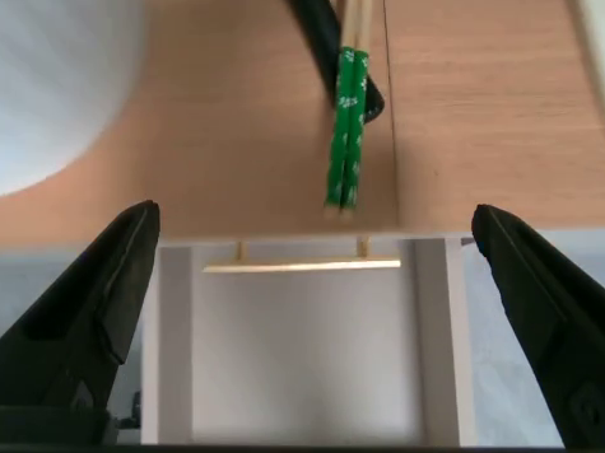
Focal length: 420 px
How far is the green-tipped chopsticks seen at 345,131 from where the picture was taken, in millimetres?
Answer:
Looking through the camera, the green-tipped chopsticks seen at 345,131 is about 186 millimetres away.
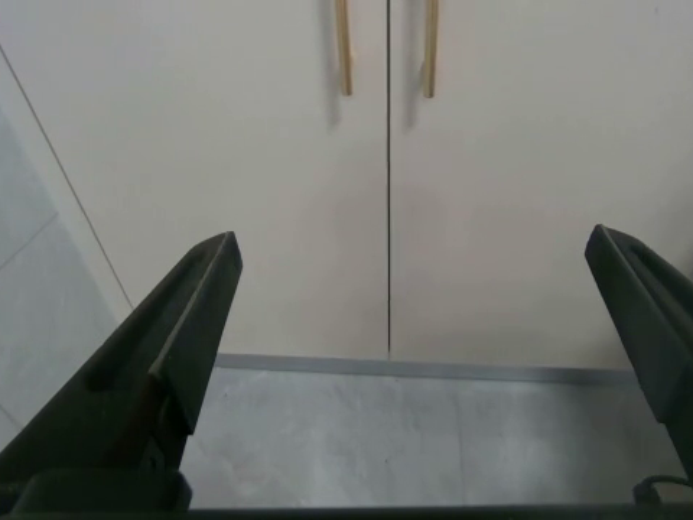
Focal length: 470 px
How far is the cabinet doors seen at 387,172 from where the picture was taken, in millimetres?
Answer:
Looking through the camera, the cabinet doors seen at 387,172 is about 516 millimetres away.
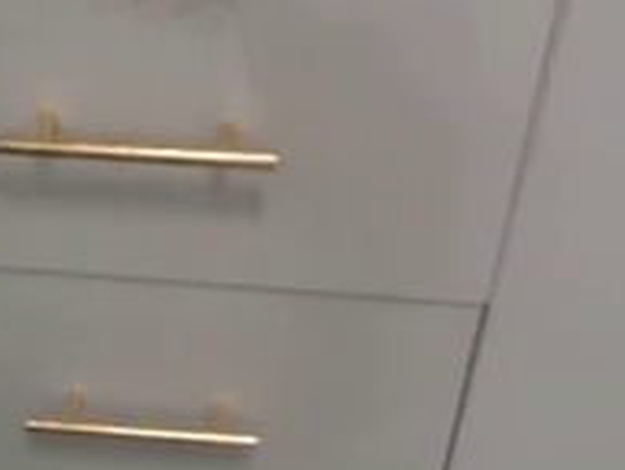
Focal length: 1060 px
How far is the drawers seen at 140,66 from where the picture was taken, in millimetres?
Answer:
Looking through the camera, the drawers seen at 140,66 is about 514 millimetres away.
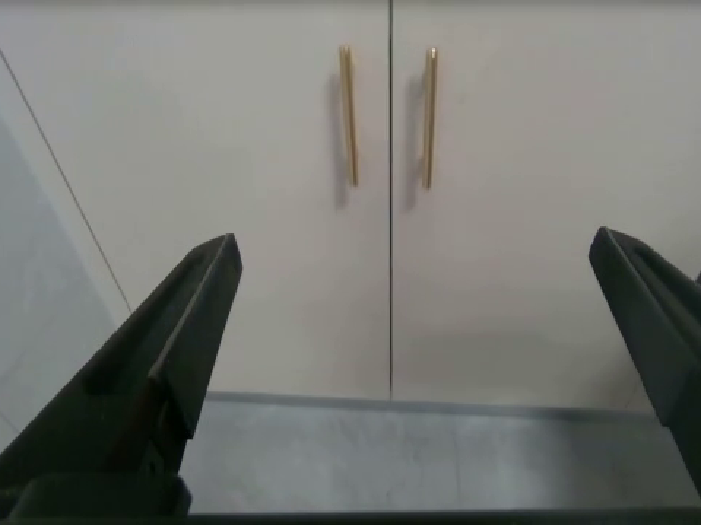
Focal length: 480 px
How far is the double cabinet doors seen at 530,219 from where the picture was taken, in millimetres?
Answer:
Looking through the camera, the double cabinet doors seen at 530,219 is about 536 millimetres away.
